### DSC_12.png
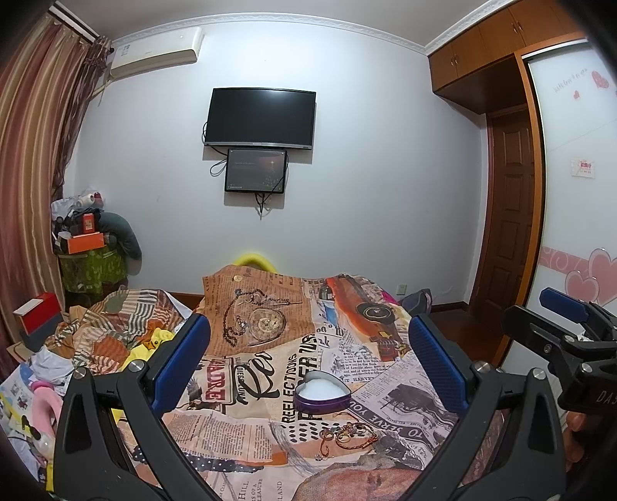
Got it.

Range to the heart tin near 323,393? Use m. approx. 0.372 metres
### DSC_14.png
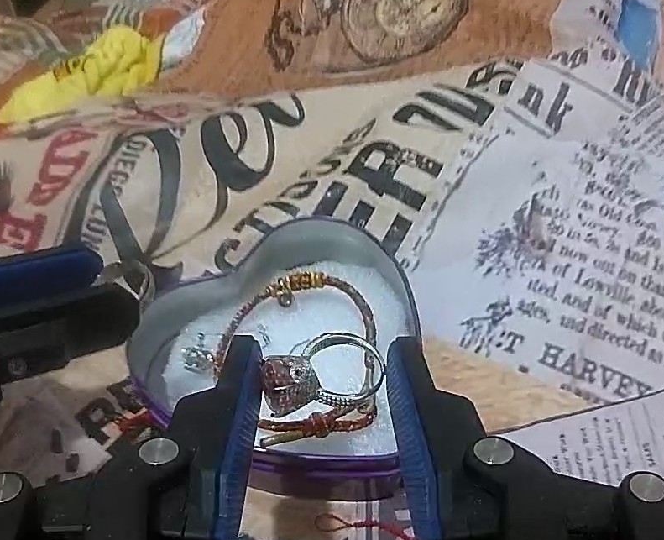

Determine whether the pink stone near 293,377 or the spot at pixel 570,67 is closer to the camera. the pink stone near 293,377
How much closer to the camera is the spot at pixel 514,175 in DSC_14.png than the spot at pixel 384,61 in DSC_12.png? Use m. 1.234 metres
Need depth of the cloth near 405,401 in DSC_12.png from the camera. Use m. approx. 0.357 metres
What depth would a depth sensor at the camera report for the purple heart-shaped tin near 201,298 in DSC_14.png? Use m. approx. 0.185 metres
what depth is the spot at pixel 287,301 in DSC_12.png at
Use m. approx. 0.849 metres
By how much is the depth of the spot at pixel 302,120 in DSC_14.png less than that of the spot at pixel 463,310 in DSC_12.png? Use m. 1.723 metres
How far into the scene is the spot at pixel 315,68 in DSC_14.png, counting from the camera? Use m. approx. 0.470 metres
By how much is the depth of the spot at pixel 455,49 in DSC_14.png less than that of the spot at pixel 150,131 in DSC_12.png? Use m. 0.914 metres
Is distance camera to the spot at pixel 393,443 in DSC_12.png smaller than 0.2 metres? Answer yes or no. no
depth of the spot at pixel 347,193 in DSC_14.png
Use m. approx. 0.236 metres
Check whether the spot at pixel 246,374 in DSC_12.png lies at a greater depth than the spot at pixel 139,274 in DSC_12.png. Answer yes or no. no
